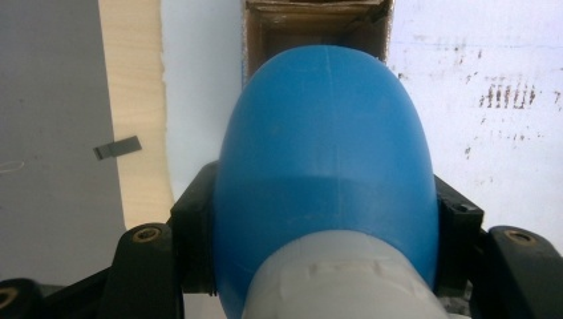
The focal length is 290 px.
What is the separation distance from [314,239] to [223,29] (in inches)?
14.01

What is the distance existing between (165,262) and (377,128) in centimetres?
5.8

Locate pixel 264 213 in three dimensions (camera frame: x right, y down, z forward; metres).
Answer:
(-0.004, 0.013, 0.068)

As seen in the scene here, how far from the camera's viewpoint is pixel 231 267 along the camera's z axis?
0.071m

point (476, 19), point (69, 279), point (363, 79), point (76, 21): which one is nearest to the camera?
point (363, 79)

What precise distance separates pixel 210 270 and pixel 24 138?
4.354ft

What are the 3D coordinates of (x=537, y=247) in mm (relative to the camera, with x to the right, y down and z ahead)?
(56, 19, 63)

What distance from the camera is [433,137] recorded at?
15.47 inches

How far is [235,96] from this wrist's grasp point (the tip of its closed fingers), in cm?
29.1

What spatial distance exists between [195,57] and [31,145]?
1050mm

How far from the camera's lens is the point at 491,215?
0.425m

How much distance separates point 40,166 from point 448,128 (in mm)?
1312

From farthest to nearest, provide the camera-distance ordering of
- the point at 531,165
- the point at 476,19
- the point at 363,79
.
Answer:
the point at 531,165
the point at 476,19
the point at 363,79

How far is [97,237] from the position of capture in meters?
1.141

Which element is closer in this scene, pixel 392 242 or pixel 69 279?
pixel 392 242

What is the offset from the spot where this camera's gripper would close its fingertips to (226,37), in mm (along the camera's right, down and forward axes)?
(-79, -161, 248)

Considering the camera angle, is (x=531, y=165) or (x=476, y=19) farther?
(x=531, y=165)

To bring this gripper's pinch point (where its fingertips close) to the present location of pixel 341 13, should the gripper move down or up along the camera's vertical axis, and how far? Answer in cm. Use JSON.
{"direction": "up", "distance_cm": 12.7}

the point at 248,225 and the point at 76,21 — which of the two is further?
the point at 76,21

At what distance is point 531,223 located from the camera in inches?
16.90

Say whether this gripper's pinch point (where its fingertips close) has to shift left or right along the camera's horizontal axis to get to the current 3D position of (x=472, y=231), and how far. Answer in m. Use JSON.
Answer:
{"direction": "right", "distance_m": 0.040}

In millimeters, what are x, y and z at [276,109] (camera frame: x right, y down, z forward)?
(-1, -13, 75)

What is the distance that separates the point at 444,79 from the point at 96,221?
1250mm

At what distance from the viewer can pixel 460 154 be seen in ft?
1.312

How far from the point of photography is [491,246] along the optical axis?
0.219 feet

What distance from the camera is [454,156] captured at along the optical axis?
0.400 m

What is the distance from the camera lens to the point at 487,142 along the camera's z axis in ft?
1.299
